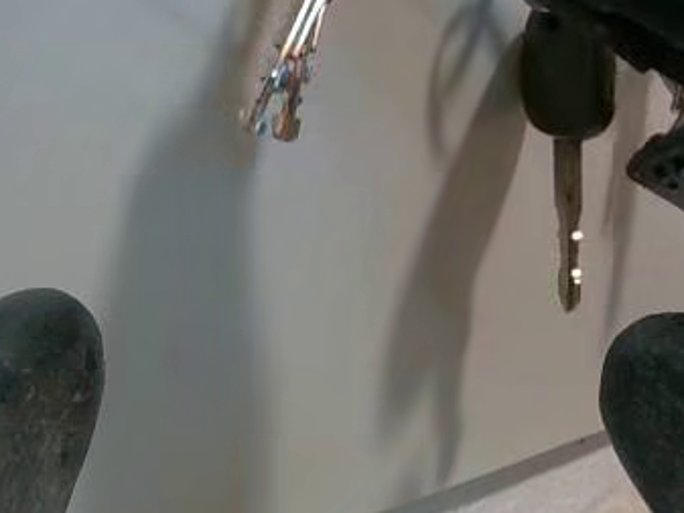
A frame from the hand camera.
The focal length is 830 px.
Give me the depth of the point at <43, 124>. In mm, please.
156 millimetres
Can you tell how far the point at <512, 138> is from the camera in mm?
224 millimetres
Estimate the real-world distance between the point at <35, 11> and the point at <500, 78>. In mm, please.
118 millimetres
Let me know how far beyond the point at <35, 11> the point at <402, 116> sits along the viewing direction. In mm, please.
53 millimetres
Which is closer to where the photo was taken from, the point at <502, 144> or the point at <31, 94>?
The point at <31, 94>
